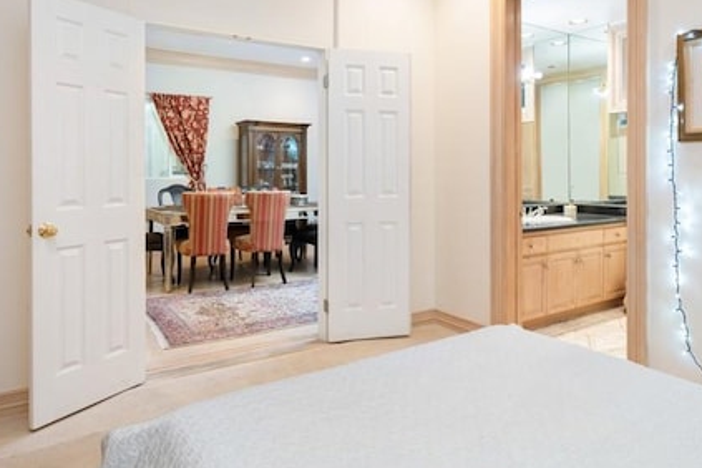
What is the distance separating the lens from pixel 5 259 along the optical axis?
2.57m

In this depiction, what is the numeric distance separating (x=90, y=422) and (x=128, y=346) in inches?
17.7

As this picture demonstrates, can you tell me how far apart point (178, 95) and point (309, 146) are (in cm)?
210

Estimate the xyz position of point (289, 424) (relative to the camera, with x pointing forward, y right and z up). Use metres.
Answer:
(1.18, -0.14, -0.42)

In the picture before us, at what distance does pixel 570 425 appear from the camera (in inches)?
45.9

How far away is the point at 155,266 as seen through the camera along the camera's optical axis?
6.26m

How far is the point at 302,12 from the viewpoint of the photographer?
3.43 metres

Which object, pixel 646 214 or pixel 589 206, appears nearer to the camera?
pixel 646 214

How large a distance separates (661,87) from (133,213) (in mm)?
2817

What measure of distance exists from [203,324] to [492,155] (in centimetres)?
246

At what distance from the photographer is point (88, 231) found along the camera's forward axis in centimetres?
258

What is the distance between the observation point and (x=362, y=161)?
361 centimetres

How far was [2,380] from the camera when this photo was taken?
8.54 ft

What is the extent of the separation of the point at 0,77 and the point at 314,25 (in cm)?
190

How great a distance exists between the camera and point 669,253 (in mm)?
2602

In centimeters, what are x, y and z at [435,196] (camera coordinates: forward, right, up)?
(404, 66, 30)

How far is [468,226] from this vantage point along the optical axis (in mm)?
3774

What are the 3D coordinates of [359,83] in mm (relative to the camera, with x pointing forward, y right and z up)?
(3543, 57, 1055)

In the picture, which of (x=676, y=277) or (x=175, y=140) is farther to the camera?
(x=175, y=140)

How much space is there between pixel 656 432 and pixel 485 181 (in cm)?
261

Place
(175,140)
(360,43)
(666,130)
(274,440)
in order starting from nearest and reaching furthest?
(274,440) → (666,130) → (360,43) → (175,140)

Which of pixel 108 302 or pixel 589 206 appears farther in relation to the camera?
pixel 589 206

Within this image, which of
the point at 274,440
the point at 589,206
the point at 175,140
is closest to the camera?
the point at 274,440
